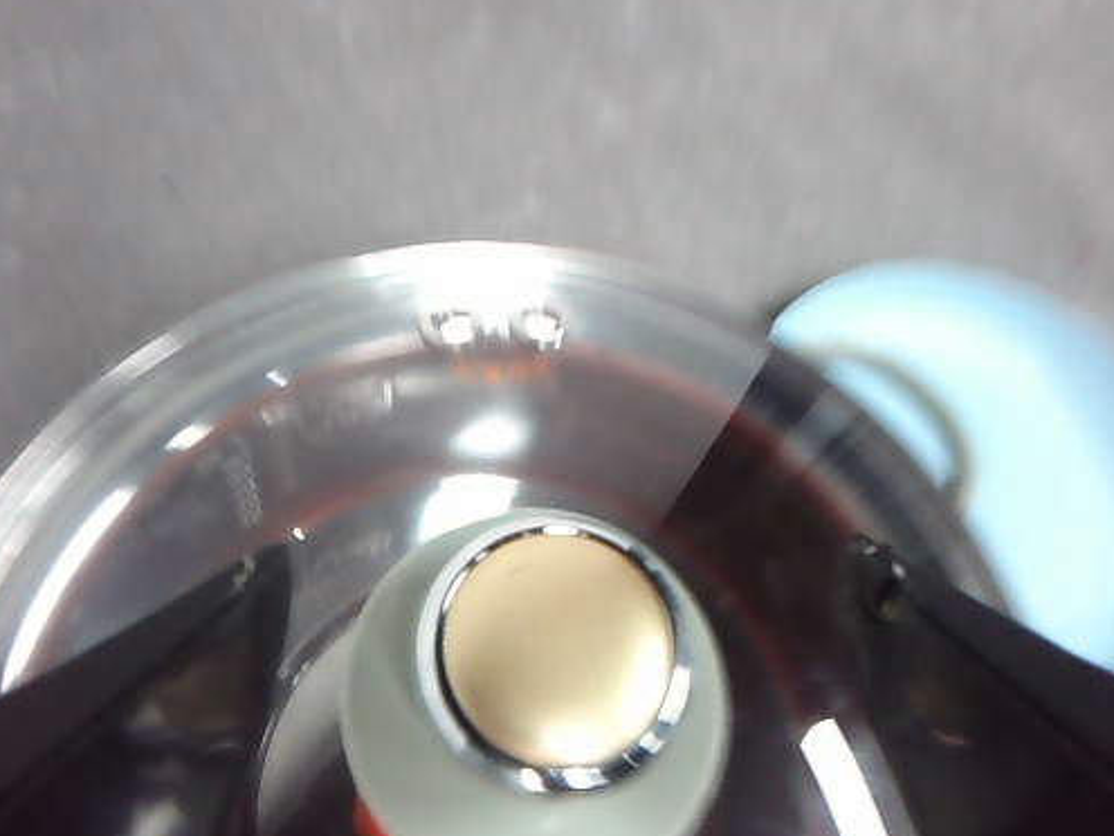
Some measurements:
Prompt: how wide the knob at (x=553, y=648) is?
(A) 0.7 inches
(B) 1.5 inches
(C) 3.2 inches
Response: B

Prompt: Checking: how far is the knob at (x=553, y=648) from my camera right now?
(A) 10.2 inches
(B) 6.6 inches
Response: B

